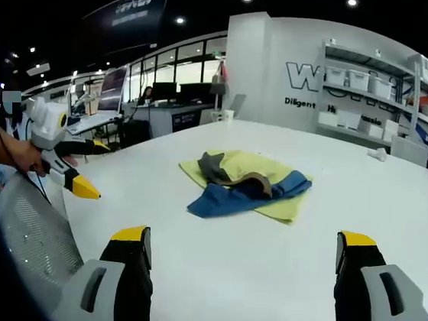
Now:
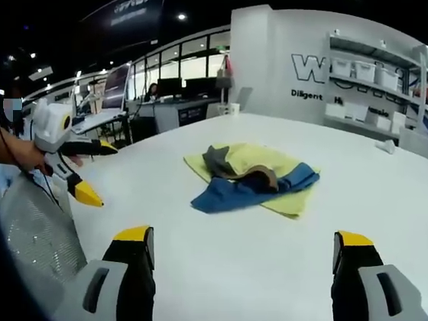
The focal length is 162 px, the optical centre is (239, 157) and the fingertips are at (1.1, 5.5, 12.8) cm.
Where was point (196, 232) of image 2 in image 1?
[192, 236]
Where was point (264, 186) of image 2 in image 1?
[258, 193]
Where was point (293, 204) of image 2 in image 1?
[285, 210]
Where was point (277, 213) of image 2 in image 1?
[270, 218]
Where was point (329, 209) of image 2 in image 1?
[322, 214]
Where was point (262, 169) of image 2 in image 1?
[256, 176]
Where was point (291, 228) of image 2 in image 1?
[285, 233]
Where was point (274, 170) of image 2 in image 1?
[268, 177]
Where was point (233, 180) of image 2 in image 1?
[228, 186]
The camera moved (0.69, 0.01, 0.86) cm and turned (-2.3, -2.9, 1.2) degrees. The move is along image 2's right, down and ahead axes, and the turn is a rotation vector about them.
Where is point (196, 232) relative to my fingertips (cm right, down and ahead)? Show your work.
Same point in image 1: (192, 236)
Lens distortion: too large to triangulate
Depth: about 22.5 cm
Right of the camera: about -6.6 cm
Down from the camera: about 11.6 cm
Offset = (right, down, depth) - fingertips = (-6.6, 11.6, 22.5) - (1.1, 5.5, 12.8) = (-7.7, 6.1, 9.7) cm
Between the fingers? no
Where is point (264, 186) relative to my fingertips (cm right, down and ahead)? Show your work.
Same point in image 1: (258, 193)
Lens distortion: small
Without the rotation = (258, 193) rotated by (2.3, 2.9, -1.2) degrees = (267, 186)
Parallax in x = 267 - 264 = 3 px, too small to triangulate
Depth: about 31.1 cm
Right of the camera: about 4.9 cm
Down from the camera: about 5.7 cm
Offset = (right, down, depth) - fingertips = (4.9, 5.7, 31.1) - (1.1, 5.5, 12.8) = (3.8, 0.2, 18.3) cm
Between the fingers? no
